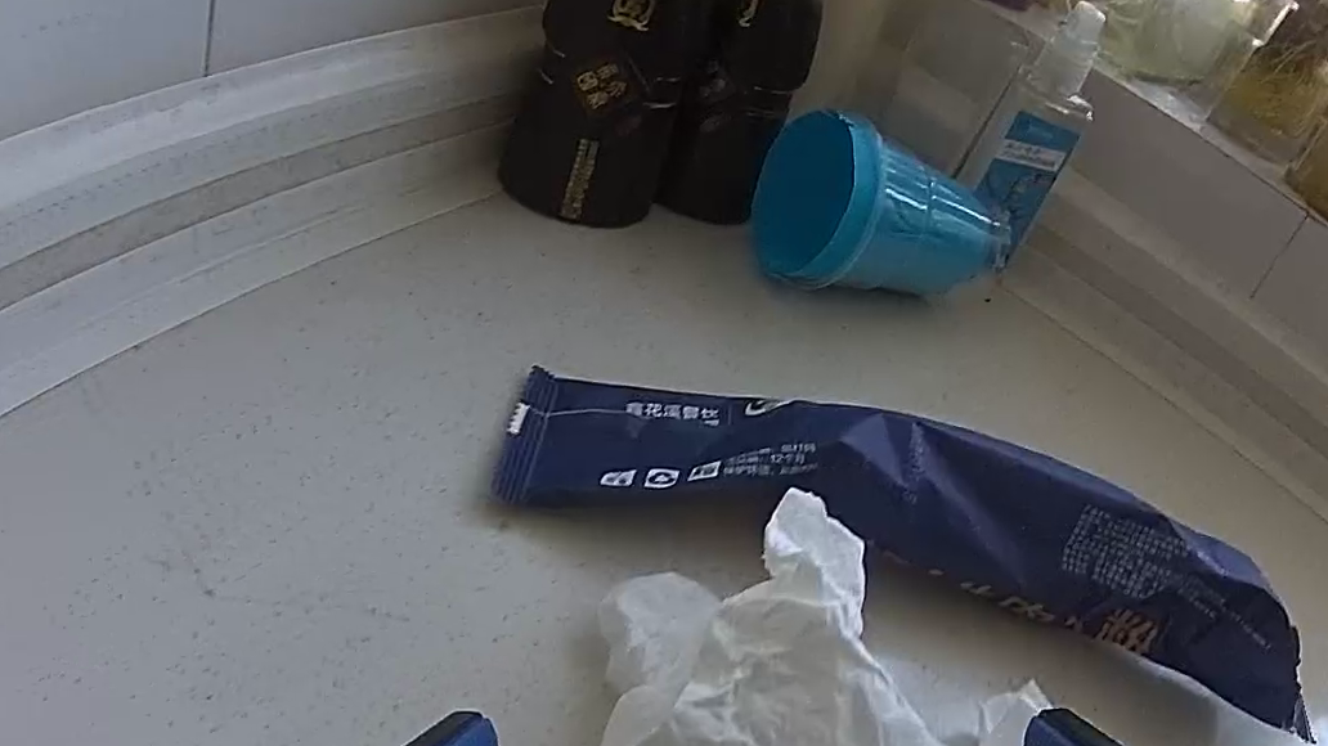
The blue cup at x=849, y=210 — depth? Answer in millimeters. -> The distance from the camera to the blue cup at x=849, y=210 is 322 millimeters.
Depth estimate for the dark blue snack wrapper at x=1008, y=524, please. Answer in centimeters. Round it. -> In this image, the depth of the dark blue snack wrapper at x=1008, y=524 is roughly 25 centimeters.
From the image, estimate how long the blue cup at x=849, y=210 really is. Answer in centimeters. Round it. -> The maximum extent of the blue cup at x=849, y=210 is roughly 9 centimeters.
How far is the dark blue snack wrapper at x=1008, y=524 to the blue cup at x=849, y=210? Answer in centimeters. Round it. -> The estimated distance from the blue cup at x=849, y=210 to the dark blue snack wrapper at x=1008, y=524 is 13 centimeters.
